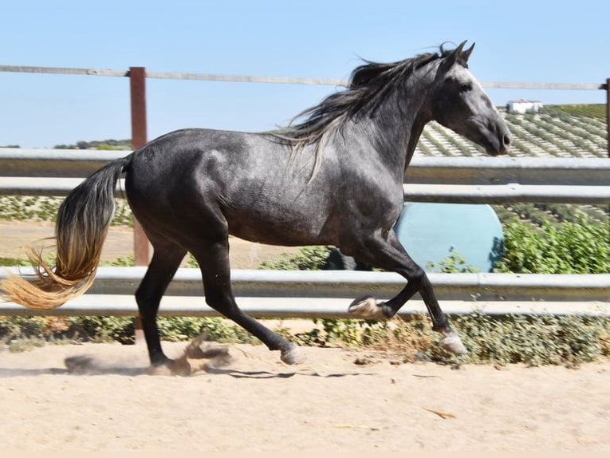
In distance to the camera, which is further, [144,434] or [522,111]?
[522,111]

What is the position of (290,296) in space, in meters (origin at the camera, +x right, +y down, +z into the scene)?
(-0.10, 0.49, 11.82)

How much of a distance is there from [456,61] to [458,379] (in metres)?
2.14

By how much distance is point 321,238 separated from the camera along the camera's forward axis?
34.4 feet

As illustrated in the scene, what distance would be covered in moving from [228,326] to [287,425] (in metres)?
4.54

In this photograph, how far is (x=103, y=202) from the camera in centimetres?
1009

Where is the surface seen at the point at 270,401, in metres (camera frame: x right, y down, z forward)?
(-0.19, 0.94, 8.87)

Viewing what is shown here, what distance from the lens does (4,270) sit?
11257 millimetres

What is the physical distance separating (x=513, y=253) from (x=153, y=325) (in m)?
3.69

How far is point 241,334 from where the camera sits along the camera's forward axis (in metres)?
12.2

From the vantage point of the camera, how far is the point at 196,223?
32.5ft

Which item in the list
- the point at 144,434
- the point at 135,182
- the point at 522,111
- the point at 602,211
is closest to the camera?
the point at 144,434

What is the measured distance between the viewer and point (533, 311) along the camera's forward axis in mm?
11539

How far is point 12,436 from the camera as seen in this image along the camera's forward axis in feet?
24.0

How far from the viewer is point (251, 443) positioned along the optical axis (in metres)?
7.17

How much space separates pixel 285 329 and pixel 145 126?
1.88 m

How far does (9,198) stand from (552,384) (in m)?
12.5

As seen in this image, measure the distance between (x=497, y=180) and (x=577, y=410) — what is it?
148 inches

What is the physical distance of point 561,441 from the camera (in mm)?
7348

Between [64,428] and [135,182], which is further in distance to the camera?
[135,182]

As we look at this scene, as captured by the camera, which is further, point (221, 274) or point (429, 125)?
point (429, 125)

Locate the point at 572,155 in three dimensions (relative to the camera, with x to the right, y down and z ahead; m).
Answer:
(2.59, -0.71, 15.72)

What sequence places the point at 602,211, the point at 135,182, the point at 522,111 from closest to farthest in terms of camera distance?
the point at 135,182
the point at 522,111
the point at 602,211
